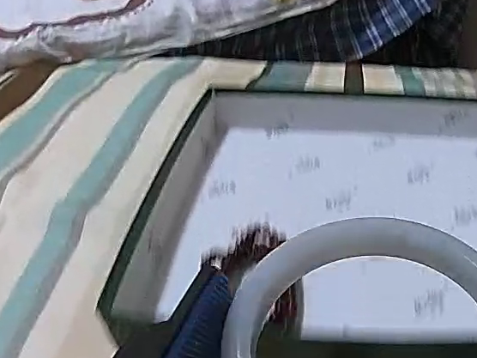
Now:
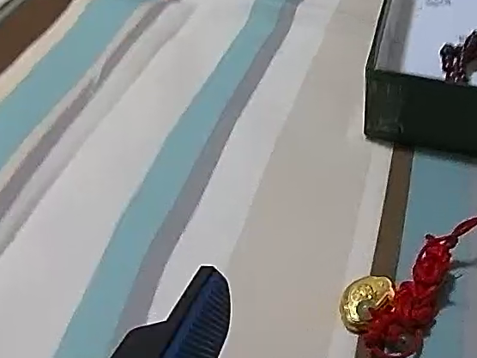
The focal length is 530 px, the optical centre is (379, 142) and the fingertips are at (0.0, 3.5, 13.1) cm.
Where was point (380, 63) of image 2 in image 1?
[121, 296]
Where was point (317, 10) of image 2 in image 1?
[106, 217]
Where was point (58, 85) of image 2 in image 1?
out of view
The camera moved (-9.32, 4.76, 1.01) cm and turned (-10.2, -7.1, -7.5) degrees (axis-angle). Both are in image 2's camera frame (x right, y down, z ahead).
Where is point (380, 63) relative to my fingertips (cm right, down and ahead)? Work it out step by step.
In image 1: (121, 296)
Lens distortion: too large to triangulate
Estimated depth: about 22.7 cm
Right of the camera = (x - centre x) * depth / focal length = (380 - 379) * 22.7 / 530 = 0.0 cm
Down from the camera = (y - centre y) * depth / focal length = (63 - 142) * 22.7 / 530 = -3.4 cm
Offset = (right, down, depth) - fingertips = (0.0, -3.4, 22.7) - (0.0, 3.5, 13.1) = (0.0, -6.9, 9.6) cm
If I closed now, would that point be between the fingertips? no
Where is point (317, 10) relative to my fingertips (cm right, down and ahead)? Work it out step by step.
In image 1: (106, 217)
Lens distortion: too large to triangulate
Estimated depth: about 29.8 cm
Right of the camera: about -3.6 cm
Down from the camera: about -7.6 cm
Offset = (right, down, depth) - fingertips = (-3.6, -7.6, 29.8) - (0.0, 3.5, 13.1) = (-3.6, -11.1, 16.7) cm
If I closed now, would that point be between the fingertips? no
